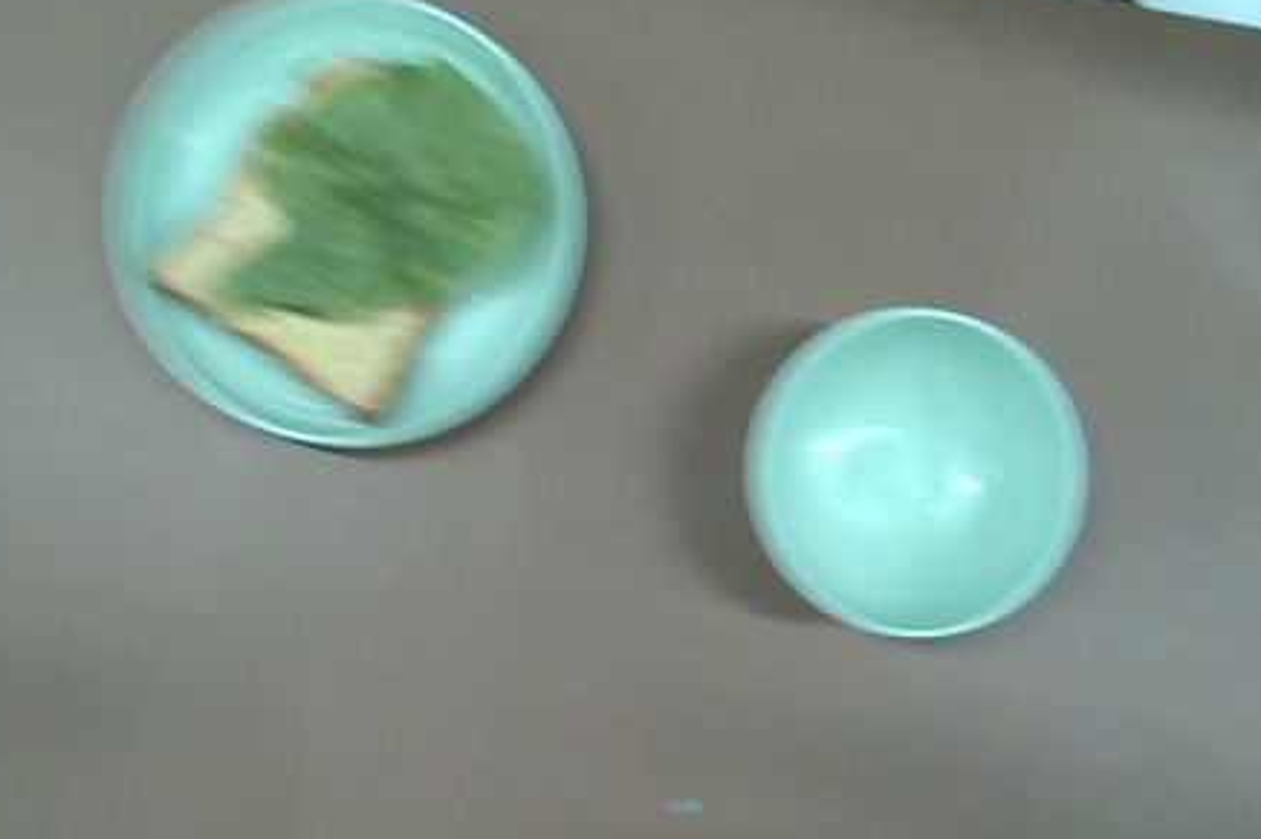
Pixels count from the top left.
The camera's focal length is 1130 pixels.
1. the depth at the blue plate seen at 238,67? (Unit: metres) Leave out the unit.
0.497
2. Set the gripper width for the blue plate seen at 238,67: how wide is it? (Unit: metres) Leave out the unit.
0.219
